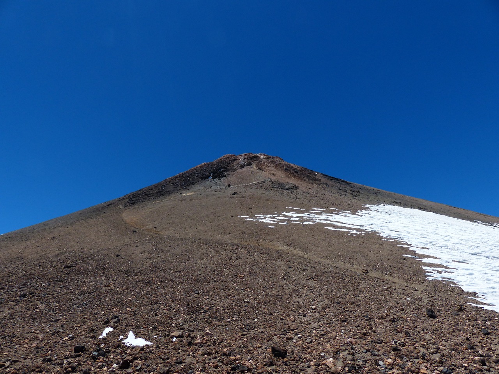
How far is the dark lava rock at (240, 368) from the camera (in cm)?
503.5
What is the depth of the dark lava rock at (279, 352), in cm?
537.1
